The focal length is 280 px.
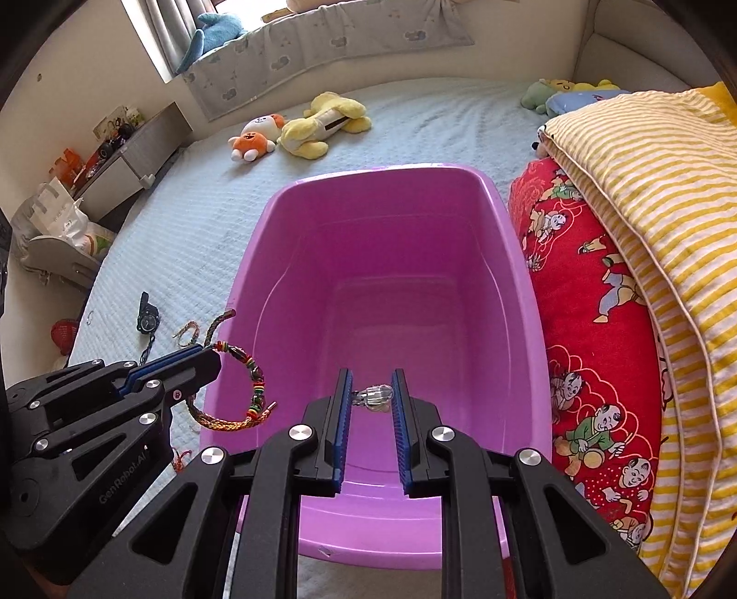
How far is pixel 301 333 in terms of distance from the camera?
13.80 inches

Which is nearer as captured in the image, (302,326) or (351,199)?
(351,199)

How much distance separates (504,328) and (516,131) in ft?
2.21

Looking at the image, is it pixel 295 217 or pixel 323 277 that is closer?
pixel 295 217

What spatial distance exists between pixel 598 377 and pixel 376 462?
26.9 centimetres

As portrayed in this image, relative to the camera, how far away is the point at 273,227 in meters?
0.29

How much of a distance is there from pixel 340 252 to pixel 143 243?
74.9 cm

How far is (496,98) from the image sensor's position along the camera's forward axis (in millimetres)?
661

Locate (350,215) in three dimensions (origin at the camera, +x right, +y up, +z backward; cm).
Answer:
(-2.5, 12.2, -33.4)

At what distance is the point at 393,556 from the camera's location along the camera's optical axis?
0.12m

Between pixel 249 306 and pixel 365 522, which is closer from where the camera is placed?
pixel 365 522

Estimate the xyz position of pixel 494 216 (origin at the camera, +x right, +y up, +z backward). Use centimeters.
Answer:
(11.3, 9.0, -23.0)

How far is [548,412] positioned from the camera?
149mm

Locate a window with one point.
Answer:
(240, 6)

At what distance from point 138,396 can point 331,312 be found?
0.34 metres

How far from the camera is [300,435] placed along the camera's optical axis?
0.07 metres

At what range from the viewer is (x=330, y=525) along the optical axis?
0.556 ft

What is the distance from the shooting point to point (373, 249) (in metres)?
0.38
